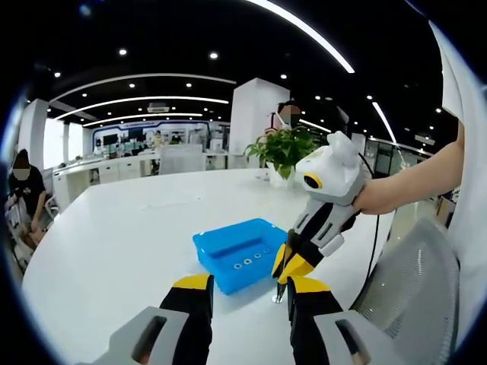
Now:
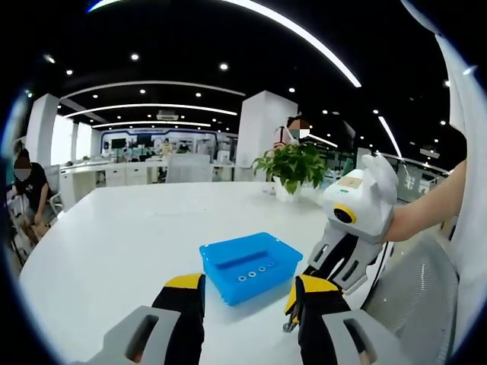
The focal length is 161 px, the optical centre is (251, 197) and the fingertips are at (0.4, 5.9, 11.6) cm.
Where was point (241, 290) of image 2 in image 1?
[237, 278]
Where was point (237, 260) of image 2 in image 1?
[231, 248]
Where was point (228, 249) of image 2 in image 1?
[222, 236]
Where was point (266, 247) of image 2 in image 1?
[261, 233]
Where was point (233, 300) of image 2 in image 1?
[229, 289]
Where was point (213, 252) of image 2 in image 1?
[207, 240]
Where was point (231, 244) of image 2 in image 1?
[225, 231]
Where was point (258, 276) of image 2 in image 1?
[254, 263]
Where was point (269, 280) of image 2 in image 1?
[265, 267]
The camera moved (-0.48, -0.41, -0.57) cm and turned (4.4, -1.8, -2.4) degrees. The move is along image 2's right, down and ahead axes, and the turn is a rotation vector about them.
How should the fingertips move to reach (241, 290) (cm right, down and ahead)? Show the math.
Match in image 1: (237, 278)
Lens distortion: too large to triangulate
Depth by eye ≈ 21.0 cm
Right of the camera ≈ -1.4 cm
Down from the camera ≈ 13.8 cm
Offset = (right, down, depth) - fingertips = (-1.4, 13.8, 21.0) - (0.4, 5.9, 11.6) = (-1.8, 7.9, 9.4) cm
Would the fingertips close on that exact spot? no
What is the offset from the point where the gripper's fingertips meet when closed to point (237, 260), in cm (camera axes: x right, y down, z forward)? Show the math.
Match in image 1: (231, 248)
Lens distortion: small
Without the rotation = (231, 248) rotated by (-4.4, 1.8, 2.4) degrees = (233, 261)
Disparity in x = 233 - 237 = -4 px, too small to triangulate
Depth by eye ≈ 33.0 cm
Right of the camera ≈ -3.1 cm
Down from the camera ≈ 13.7 cm
Offset = (right, down, depth) - fingertips = (-3.1, 13.7, 33.0) - (0.4, 5.9, 11.6) = (-3.5, 7.8, 21.4) cm
Would the fingertips close on that exact spot? no
